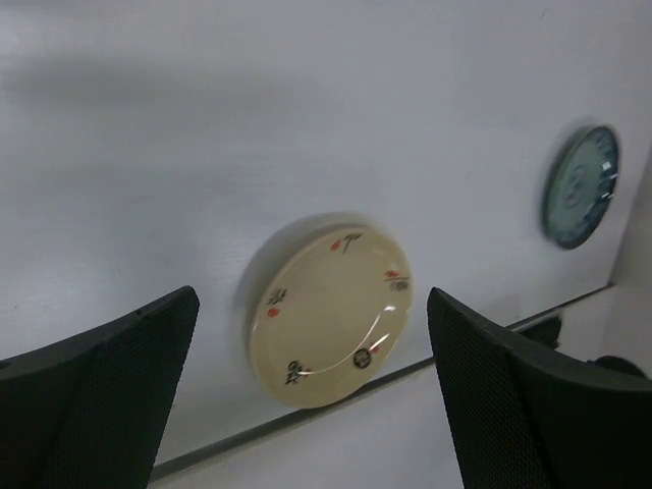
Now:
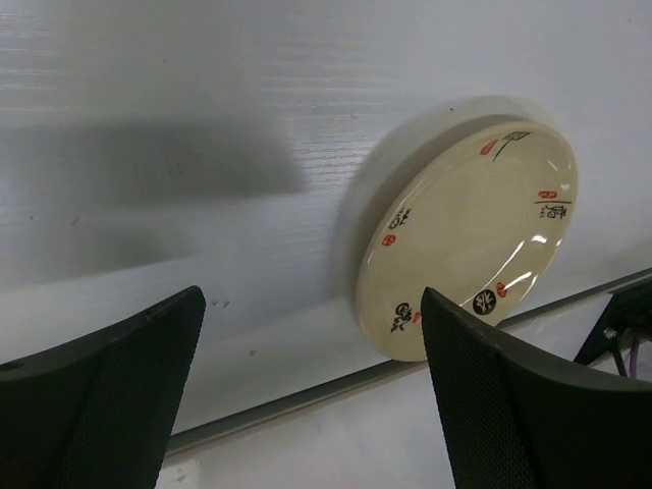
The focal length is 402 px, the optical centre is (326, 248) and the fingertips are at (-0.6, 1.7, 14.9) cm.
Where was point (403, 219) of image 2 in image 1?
[282, 297]
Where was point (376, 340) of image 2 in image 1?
[275, 392]
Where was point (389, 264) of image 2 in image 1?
[276, 331]
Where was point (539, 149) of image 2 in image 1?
[374, 244]
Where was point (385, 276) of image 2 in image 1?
[274, 340]
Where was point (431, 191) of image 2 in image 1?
[300, 276]
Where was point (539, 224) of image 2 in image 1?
[390, 296]
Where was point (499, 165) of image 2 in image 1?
[349, 256]
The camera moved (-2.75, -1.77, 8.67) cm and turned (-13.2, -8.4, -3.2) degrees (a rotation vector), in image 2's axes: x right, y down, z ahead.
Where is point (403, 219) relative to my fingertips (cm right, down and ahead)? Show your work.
Same point in image 1: (282, 297)
Lens distortion: small
With the camera's turn undone = (282, 297) rotated by (13.2, 8.4, 3.2) degrees = (341, 203)
Parallax in x = 341 - 403 = -62 px
Pixels from centre = 341 - 326 = 15 px
Depth = (focal length * move right - pixels from centre * move ahead) / parallax = (402 * (-2.75) - 15 * 8.67) / (-62) = (-1105.5 - 130.05) / (-62) = -1235.55 / (-62) = 19.9 cm
Right of the camera = (x - centre x) * depth / focal length = (403 - 326) * 19.9 / 402 = 3.8 cm
Down from the camera = (y - centre y) * depth / focal length = (219 - 248) * 19.9 / 402 = -1.4 cm
From the fingertips = (right, down, depth) - fingertips = (3.8, -1.4, 19.9) - (-0.6, 1.7, 14.9) = (4.4, -3.1, 5.0) cm
Between the fingers? no
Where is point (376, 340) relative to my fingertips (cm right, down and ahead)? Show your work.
Same point in image 1: (275, 392)
Lens distortion: small
With the camera's turn undone = (275, 392) rotated by (13.2, 8.4, 3.2) degrees = (331, 292)
Parallax in y = 292 - 340 = -48 px
Pixels from centre = 292 - 248 = 44 px
Depth = (focal length * move down - pixels from centre * move ahead) / parallax = (402 * (-1.77) - 44 * 8.67) / (-48) = (-711.54 - 381.48) / (-48) = -1093.02 / (-48) = 22.8 cm
Right of the camera = (x - centre x) * depth / focal length = (376 - 326) * 22.8 / 402 = 2.8 cm
Down from the camera = (y - centre y) * depth / focal length = (340 - 248) * 22.8 / 402 = 5.2 cm
From the fingertips = (right, down, depth) - fingertips = (2.8, 5.2, 22.8) - (-0.6, 1.7, 14.9) = (3.4, 3.5, 7.9) cm
Between the fingers? no
